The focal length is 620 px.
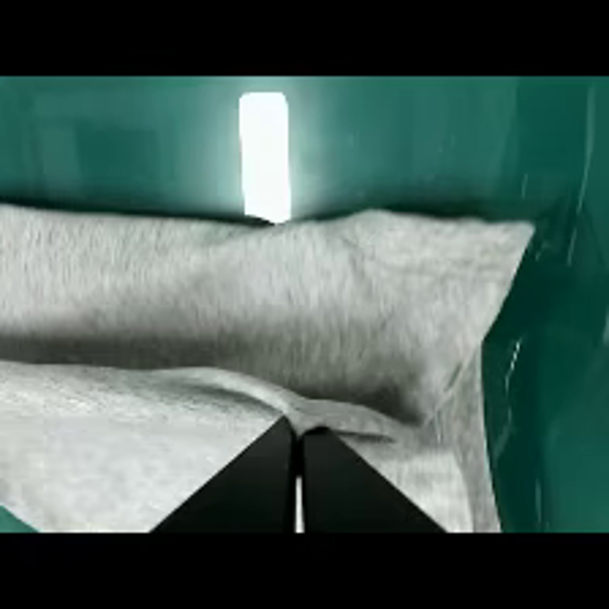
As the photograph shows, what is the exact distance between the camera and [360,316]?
233 mm

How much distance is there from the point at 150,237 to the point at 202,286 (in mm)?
30

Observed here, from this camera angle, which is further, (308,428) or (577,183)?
(577,183)

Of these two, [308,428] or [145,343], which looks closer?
[308,428]

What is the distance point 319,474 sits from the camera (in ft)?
0.417

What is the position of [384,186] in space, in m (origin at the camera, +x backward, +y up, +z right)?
(-0.234, 0.057, 0.045)

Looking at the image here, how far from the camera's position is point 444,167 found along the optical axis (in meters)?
0.227

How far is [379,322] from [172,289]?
8.1cm

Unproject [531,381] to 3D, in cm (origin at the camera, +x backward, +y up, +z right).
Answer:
(-24.8, -1.7, 10.6)

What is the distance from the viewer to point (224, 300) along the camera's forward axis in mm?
243

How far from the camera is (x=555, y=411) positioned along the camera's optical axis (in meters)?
0.250

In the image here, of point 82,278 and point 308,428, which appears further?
point 82,278

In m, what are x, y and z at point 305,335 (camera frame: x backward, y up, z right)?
(-0.239, 0.001, 0.016)

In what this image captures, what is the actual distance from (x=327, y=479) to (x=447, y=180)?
0.146 m

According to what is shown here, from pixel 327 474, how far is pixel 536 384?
6.12 inches

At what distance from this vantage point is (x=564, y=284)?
0.764 feet

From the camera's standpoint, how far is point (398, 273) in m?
0.229

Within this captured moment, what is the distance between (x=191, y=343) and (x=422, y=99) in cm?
12.5

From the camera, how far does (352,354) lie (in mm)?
237

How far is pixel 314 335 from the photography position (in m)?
0.238
